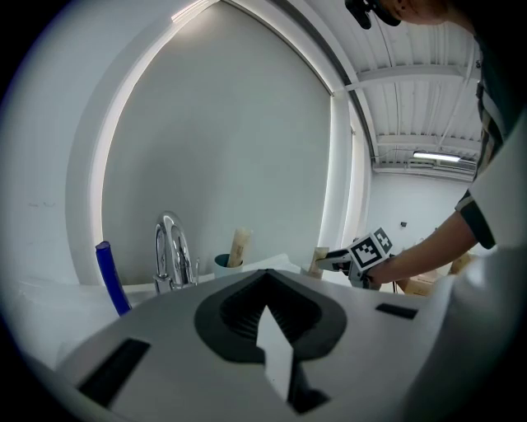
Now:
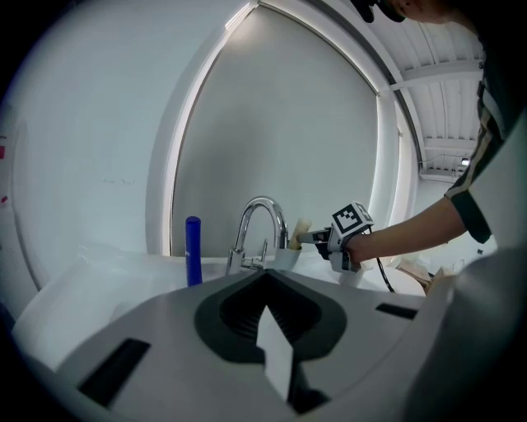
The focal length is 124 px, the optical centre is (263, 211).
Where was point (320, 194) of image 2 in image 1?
[270, 197]
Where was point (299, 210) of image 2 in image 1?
[247, 217]
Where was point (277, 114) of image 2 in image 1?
[218, 113]
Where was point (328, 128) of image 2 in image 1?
[277, 128]
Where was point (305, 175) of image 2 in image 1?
[251, 179]
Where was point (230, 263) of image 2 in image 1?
[158, 290]
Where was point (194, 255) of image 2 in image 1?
[112, 285]
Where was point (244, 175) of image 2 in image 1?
[178, 184]
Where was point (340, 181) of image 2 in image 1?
[291, 183]
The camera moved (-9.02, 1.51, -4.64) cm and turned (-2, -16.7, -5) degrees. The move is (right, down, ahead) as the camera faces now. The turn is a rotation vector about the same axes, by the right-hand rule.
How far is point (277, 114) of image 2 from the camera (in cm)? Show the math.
Match in image 1: (218, 113)
Lens distortion: too large to triangulate
Estimated depth ≈ 48.0 cm
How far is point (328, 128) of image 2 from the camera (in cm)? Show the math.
Match in image 1: (277, 128)
Lens distortion: too large to triangulate
Estimated depth ≈ 60.5 cm
